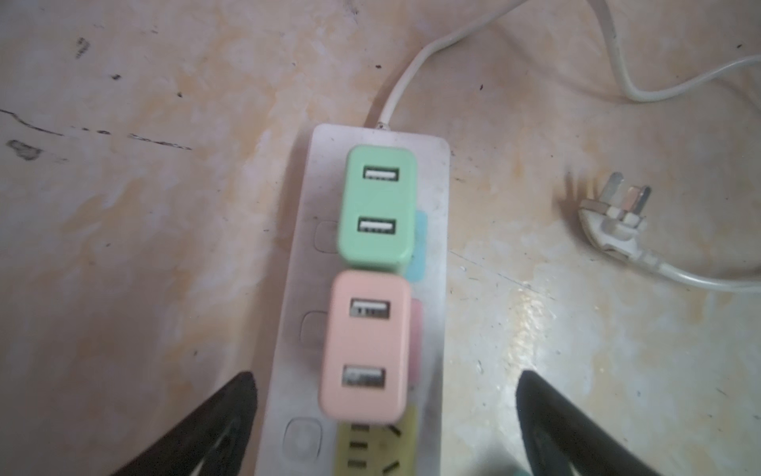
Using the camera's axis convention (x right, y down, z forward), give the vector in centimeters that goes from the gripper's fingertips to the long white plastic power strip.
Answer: (-3.7, 3.3, 1.8)
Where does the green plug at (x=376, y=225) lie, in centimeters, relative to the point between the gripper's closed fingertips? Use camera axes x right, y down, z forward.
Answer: (-0.2, -5.4, -0.5)
